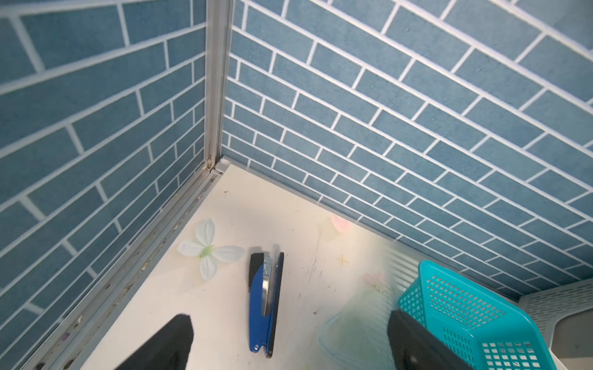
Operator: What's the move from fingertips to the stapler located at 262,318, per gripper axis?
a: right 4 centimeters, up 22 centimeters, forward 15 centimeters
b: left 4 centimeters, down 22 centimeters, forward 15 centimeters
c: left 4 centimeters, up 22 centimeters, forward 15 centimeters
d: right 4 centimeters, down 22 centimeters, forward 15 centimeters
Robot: b
